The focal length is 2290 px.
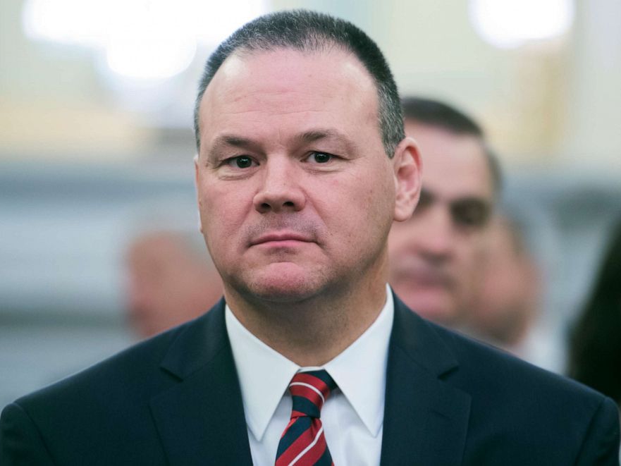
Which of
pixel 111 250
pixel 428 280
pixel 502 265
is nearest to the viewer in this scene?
pixel 428 280

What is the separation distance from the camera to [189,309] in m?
10.1

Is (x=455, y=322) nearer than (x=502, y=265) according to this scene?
Yes

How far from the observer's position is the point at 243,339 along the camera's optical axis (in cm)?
590

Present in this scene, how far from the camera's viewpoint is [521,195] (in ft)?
60.8

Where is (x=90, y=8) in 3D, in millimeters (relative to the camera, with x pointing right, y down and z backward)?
(-1768, -1807, -18396)

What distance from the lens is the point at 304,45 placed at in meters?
5.86

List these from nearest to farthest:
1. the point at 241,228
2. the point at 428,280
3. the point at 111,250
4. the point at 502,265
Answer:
the point at 241,228, the point at 428,280, the point at 502,265, the point at 111,250

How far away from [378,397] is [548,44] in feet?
45.9

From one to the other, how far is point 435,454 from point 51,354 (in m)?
12.0

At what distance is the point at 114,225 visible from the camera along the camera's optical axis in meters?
17.9

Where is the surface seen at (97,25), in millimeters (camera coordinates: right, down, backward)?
(-1719, -1674, -18487)

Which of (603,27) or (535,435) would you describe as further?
(603,27)

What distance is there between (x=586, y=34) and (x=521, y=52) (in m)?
0.58

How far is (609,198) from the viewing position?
18.9 m

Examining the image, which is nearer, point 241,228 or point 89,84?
point 241,228

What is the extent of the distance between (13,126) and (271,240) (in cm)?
1349

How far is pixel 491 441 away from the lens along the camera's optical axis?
18.7 feet

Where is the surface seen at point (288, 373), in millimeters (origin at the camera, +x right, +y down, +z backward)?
(-55, 354, -5749)

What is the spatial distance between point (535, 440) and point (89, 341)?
1191 centimetres

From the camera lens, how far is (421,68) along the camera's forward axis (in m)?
19.3

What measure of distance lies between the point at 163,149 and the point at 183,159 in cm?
30

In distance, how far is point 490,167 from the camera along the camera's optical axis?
344 inches
